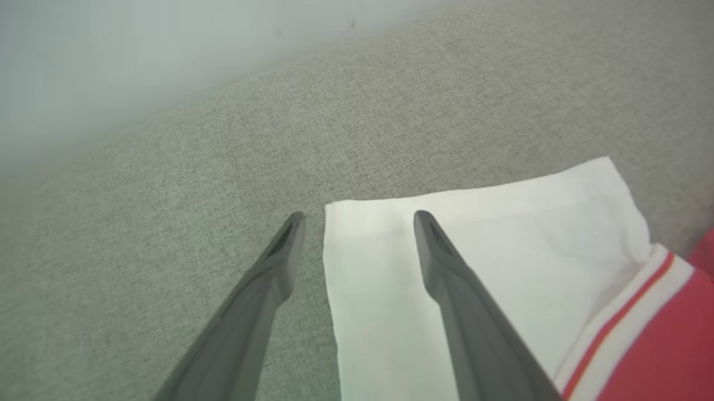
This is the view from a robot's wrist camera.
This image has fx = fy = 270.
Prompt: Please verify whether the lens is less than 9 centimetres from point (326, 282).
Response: no

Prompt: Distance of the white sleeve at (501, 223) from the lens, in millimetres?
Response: 139 millimetres from the camera.

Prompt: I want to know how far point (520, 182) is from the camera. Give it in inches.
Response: Approximately 5.8 inches.

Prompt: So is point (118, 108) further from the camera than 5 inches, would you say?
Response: yes

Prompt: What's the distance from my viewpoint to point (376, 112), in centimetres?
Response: Roughly 16.8 centimetres.

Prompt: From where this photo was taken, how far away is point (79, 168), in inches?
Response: Point (79, 168) sits about 6.1 inches away.

